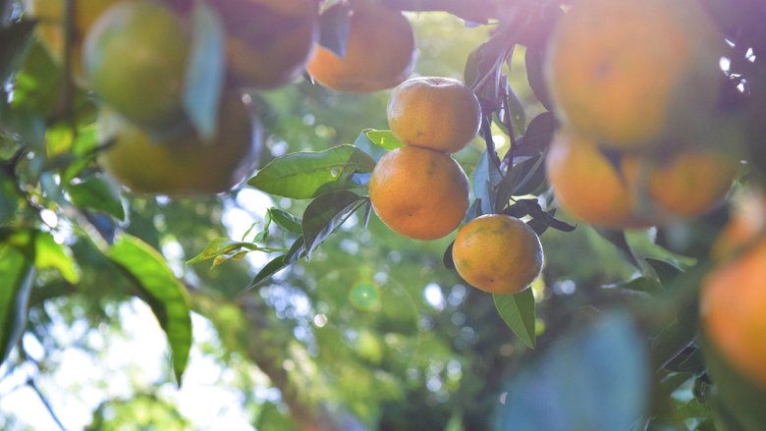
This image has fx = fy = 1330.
length the orange located at column 183, row 155 please
A rough figure will do. Don't use digits.
six centimetres

Distance between the green leaf located at column 158, row 294 and the orange located at column 183, row 155 please
A rough figure will do. Don't use digits.
eighteen centimetres

